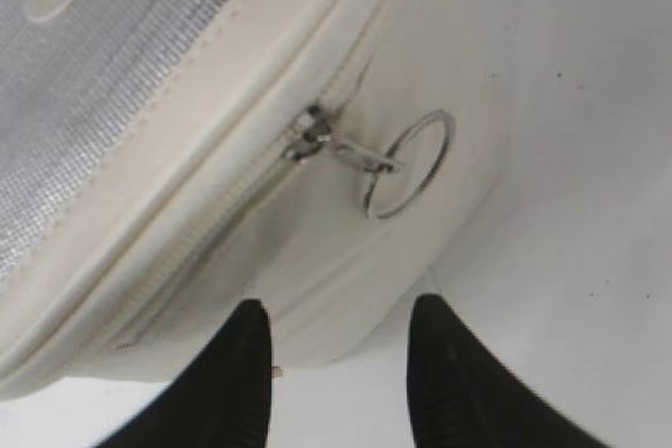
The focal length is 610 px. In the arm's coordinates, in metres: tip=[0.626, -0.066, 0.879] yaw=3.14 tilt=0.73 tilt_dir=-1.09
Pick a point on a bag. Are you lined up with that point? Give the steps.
Bag: pixel (190, 127)
Spot straight below the gripper: (454, 345)
Error right in the picture ≈ -0.018 m
Error up in the picture ≈ 0.040 m
Picture right, in the arm's axes = (cos(yaw), sin(yaw)) = (cos(3.14), sin(3.14)) = (-1.000, 0.002)
Picture up, in the arm's axes = (-sin(yaw), cos(yaw)) = (-0.002, -1.000)
Move = error right · picture right + error up · picture up = -0.018 · (-1.000, 0.002) + 0.040 · (-0.002, -1.000) = (0.018, -0.040) m
Goal = tip + move = (0.626, -0.066) + (0.018, -0.040) = (0.644, -0.106) m
Distance to move = √(0.018² + (-0.040)²) = 0.044 m
Lined up (within 0.02 m)? 0.044 ≥ 0.02, so no
